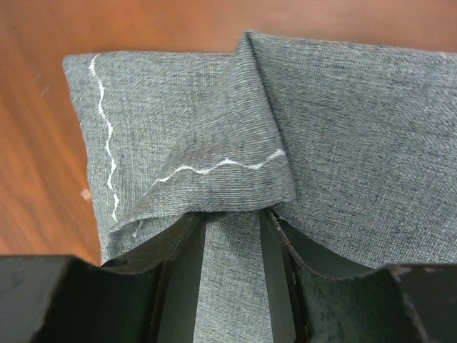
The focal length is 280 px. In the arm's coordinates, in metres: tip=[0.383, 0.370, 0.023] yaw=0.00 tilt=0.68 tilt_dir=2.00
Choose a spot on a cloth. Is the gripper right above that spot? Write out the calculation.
Cloth: at (333, 133)
Where the gripper would land: (232, 208)
Offset right in the image ≈ 0.047 m
Offset up in the image ≈ 0.043 m
Image right, in the arm's axes = (cos(yaw), sin(yaw)) = (cos(0.00), sin(0.00)) = (1.000, 0.000)
Image up, in the arm's axes = (-sin(yaw), cos(yaw)) = (0.000, 1.000)
Move = offset right × image right + offset up × image up = 0.047 × (1.000, 0.000) + 0.043 × (0.000, 1.000) = (0.047, 0.043) m
Target = tip + move = (0.383, 0.370) + (0.047, 0.043) = (0.430, 0.413) m
Distance to move = √(0.047² + 0.043²) = 0.064 m
Lined up (within 0.02 m)? 0.064 ≥ 0.02, so no
